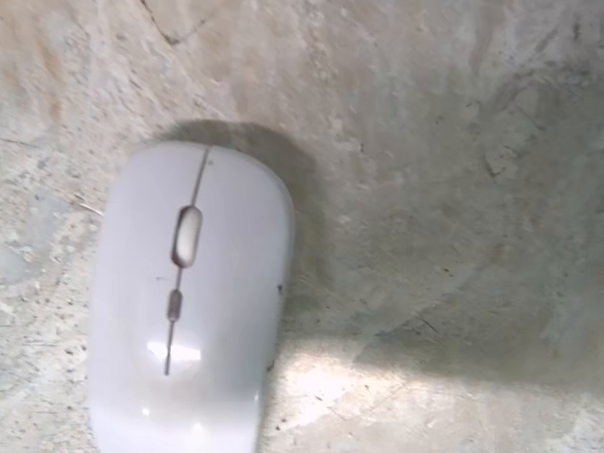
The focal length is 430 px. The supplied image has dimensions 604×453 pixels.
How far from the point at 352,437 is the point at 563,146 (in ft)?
0.360

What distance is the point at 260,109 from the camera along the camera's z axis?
0.139 meters

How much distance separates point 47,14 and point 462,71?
0.421 feet

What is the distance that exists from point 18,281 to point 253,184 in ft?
0.319

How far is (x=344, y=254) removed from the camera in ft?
0.464

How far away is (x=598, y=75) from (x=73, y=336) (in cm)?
18.6

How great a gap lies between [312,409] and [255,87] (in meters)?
0.102

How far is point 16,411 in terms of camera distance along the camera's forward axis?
16.1 centimetres

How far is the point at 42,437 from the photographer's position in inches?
6.35

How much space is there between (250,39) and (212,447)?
0.116 m

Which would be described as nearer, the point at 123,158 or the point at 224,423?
the point at 224,423

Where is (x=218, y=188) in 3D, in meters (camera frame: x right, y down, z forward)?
(-0.023, -0.009, 0.124)

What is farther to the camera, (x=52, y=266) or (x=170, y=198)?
(x=52, y=266)

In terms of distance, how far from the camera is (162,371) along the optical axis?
123mm

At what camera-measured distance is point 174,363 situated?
0.122 meters

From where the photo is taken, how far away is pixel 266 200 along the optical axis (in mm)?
127

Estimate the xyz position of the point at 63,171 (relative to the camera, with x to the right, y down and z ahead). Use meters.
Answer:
(-0.080, -0.017, 0.148)

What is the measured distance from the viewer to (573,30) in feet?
0.418

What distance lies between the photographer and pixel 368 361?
14.4 cm

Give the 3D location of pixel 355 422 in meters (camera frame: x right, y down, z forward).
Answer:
(0.019, 0.064, 0.147)
